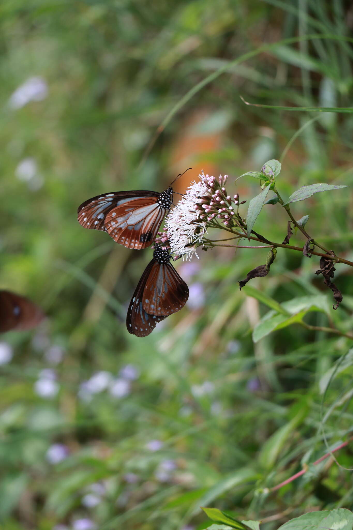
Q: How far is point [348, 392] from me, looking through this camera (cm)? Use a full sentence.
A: In this image, the depth of point [348, 392] is roughly 43.1 centimeters.
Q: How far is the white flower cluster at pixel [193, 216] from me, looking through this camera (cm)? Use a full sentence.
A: In this image, the depth of the white flower cluster at pixel [193, 216] is roughly 34.3 centimeters.
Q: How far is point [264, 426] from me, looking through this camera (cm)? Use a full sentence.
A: In this image, the depth of point [264, 426] is roughly 61.7 centimeters.
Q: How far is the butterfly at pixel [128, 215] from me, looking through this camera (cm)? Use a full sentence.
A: In this image, the depth of the butterfly at pixel [128, 215] is roughly 42.2 centimeters.
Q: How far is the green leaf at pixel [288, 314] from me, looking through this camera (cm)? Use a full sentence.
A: In this image, the depth of the green leaf at pixel [288, 314] is roughly 41.8 centimeters.
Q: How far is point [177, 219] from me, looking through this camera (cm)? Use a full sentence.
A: In this image, the depth of point [177, 219] is roughly 35.4 centimeters.
